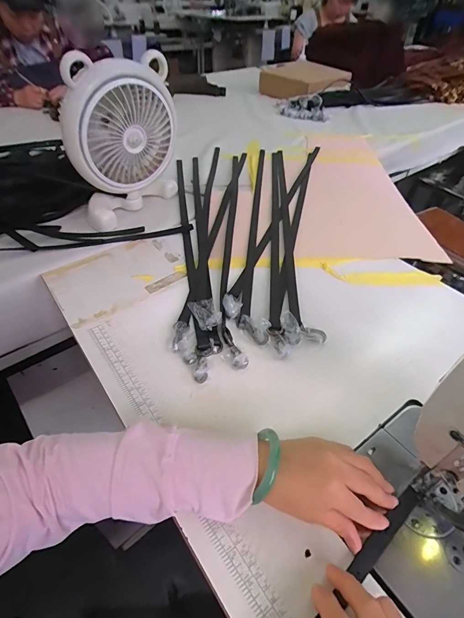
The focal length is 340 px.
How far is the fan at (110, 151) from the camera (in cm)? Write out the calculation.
Endpoints: (110, 57), (114, 229)
True size ≈ 32.7 cm
Size in the image = sqrt((114 - 110)^2 + (229 - 57)^2) = 172 px
Depth = focal length * true size / size in the image = 340 * 32.7 / 172 = 64.6 cm
